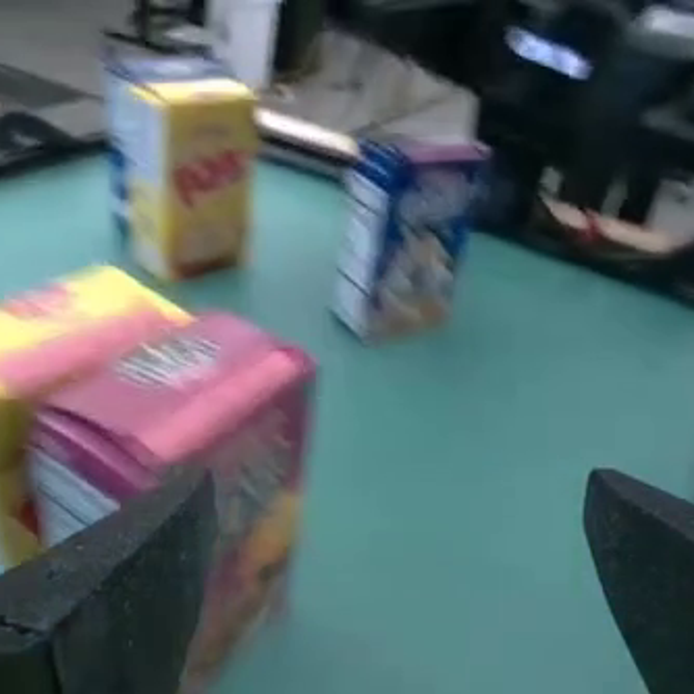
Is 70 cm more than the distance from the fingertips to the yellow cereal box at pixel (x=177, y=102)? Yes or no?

Yes.

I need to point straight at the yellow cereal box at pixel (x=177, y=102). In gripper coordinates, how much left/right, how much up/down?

Left 10.9 cm; up 7.5 cm.

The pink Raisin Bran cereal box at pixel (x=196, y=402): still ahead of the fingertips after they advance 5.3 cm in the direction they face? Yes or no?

Yes.

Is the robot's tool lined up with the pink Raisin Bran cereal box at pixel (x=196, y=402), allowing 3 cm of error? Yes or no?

No.

